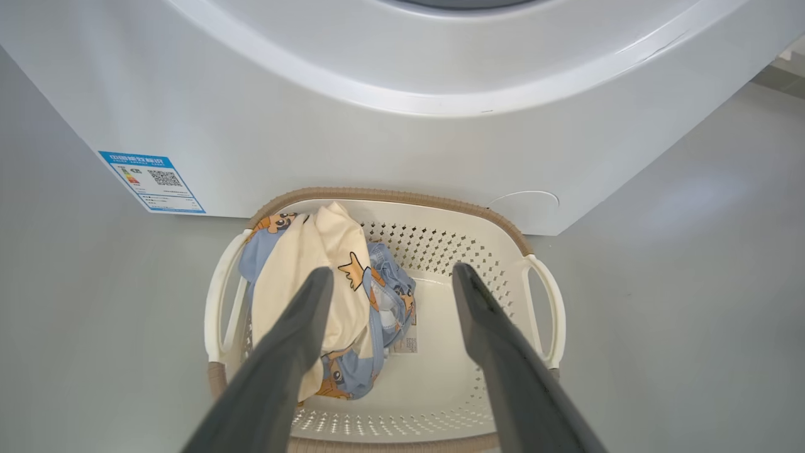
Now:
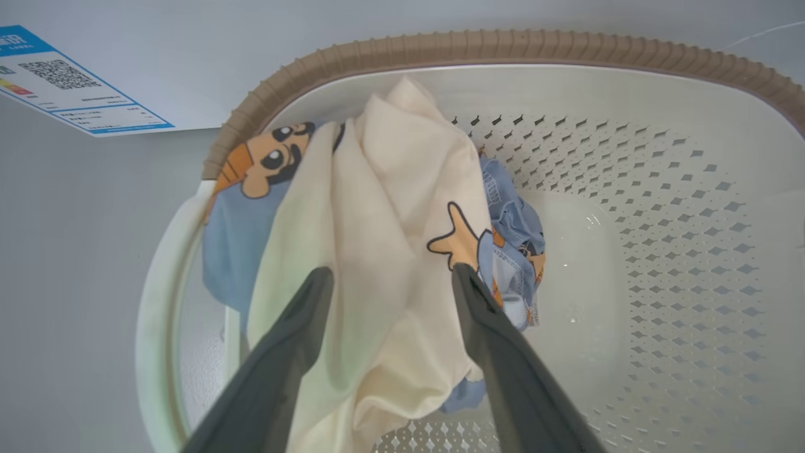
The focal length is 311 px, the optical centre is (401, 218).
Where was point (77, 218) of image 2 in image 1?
[115, 234]
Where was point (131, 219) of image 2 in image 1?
[155, 241]
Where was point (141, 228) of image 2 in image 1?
[161, 248]
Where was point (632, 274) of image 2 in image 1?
hidden
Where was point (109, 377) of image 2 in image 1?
[101, 346]
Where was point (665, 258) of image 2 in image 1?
hidden
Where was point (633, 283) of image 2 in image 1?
hidden
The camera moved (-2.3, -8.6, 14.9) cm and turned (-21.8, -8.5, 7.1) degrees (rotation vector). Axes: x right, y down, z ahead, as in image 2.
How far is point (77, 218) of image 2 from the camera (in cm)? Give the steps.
Same point in image 1: (115, 234)
Lens distortion: too large to triangulate
Depth by eye ≈ 24.1 cm
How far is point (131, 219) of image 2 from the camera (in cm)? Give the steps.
Same point in image 1: (155, 241)
Lens distortion: too large to triangulate
Depth by eye ≈ 24.2 cm
